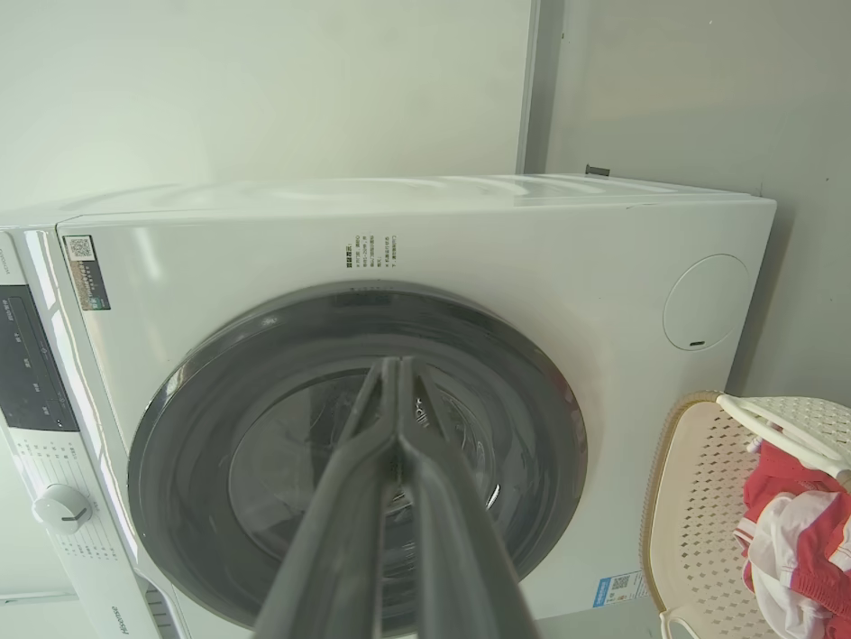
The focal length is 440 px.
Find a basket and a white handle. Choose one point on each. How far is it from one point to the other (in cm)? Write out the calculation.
Basket: pixel (712, 601), depth ≈ 50.8 cm
White handle: pixel (817, 457), depth ≈ 31.7 cm
Difference in the image plane ≈ 21.9 cm
Depth difference = 50.8 - 31.7 = 19.1 cm
Distance = sqrt(difference in the image plane^2 + depth difference^2) = sqrt(21.9^2 + 19.1^2) = 29.1 cm
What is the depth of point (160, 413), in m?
0.42
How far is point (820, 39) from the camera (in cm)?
41.2
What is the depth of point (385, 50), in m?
0.93
